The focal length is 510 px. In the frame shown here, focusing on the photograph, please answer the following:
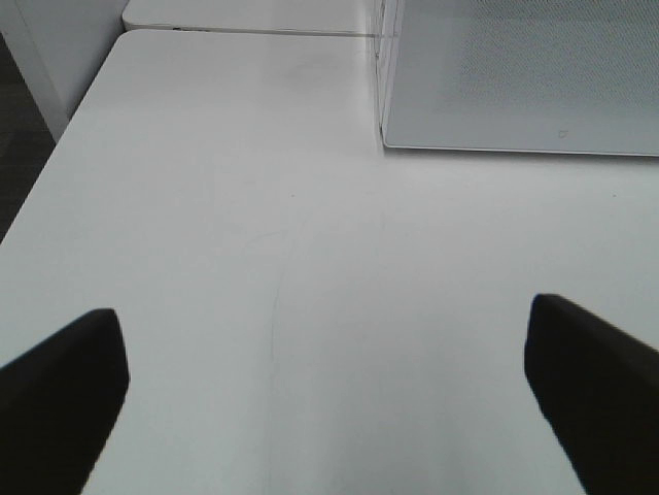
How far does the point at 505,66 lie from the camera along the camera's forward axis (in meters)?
0.448

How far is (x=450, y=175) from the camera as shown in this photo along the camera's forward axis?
514 mm

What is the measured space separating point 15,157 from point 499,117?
1.456 meters

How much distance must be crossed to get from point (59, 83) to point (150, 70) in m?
0.113

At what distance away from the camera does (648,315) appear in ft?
1.331

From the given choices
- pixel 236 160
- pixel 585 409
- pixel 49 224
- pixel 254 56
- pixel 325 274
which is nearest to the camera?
pixel 585 409

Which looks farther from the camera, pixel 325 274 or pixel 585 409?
pixel 325 274

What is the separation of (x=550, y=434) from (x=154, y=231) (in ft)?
1.165

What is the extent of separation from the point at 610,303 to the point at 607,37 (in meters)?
0.218

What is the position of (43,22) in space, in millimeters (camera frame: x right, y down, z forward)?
(-297, -212, 536)

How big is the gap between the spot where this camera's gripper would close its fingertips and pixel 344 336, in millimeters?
277

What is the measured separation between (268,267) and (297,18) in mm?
453

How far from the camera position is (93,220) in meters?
0.473

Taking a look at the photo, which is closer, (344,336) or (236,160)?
(344,336)

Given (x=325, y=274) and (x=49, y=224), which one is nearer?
(x=325, y=274)

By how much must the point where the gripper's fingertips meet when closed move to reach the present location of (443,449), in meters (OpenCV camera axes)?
(0.076, 0.115, 0.216)

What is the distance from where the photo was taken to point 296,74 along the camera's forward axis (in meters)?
0.640

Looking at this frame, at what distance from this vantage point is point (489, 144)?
0.517 m

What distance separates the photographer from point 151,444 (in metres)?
0.337

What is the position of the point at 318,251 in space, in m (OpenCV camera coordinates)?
(-0.008, 0.023, 0.449)

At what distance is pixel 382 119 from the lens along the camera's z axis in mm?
532

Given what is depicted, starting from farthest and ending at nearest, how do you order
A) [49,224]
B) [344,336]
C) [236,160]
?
[236,160] → [49,224] → [344,336]

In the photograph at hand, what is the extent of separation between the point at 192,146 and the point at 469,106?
0.942ft

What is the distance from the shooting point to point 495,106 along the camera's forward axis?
18.93 inches

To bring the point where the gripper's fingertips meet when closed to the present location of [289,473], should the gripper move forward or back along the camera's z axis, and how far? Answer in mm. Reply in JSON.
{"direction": "forward", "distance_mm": 204}

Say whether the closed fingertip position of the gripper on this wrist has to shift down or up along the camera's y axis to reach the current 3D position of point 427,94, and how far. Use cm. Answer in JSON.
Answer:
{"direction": "up", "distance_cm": 15.2}

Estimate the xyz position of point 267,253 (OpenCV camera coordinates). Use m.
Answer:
(-0.053, 0.025, 0.447)
